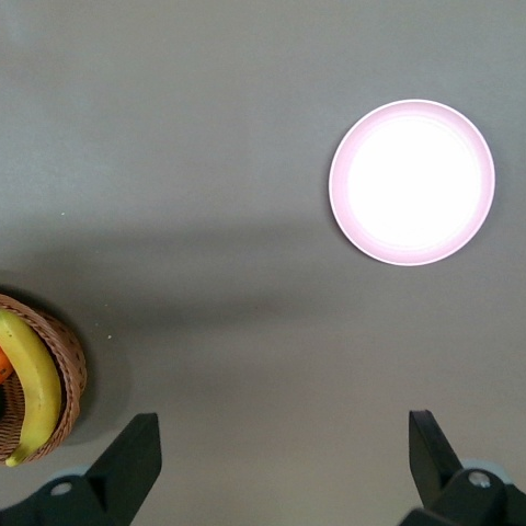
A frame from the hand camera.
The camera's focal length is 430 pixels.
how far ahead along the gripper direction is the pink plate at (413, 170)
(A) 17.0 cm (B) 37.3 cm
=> (B)
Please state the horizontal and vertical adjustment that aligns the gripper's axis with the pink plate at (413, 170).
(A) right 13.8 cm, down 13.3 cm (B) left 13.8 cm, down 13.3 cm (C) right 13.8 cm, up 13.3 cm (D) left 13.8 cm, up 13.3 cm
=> (C)
